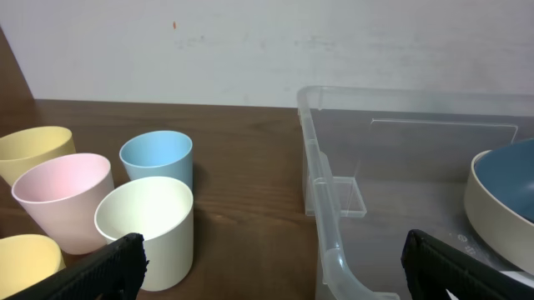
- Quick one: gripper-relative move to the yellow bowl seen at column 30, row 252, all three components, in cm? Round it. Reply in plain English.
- In the tool frame, the yellow bowl seen at column 30, row 252 is offset from the fingertips by 18 cm left, 8 cm down and 7 cm forward.
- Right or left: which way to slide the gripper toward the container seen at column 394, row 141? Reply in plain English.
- To line up with the container seen at column 394, row 141, the gripper must shift right.
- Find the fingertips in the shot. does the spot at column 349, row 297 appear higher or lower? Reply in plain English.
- The spot at column 349, row 297 is lower in the shot.
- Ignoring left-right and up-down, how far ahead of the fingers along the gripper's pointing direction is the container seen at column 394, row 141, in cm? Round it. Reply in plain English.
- To be level with the container seen at column 394, row 141, the gripper must still advance 25 cm.
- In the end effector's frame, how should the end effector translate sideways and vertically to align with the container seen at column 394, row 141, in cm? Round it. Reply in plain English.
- The alignment correction needed for the container seen at column 394, row 141 in the gripper frame is 16 cm right and 7 cm down.
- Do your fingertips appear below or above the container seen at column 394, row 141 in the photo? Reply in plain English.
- In the photo, the fingertips are below the container seen at column 394, row 141.
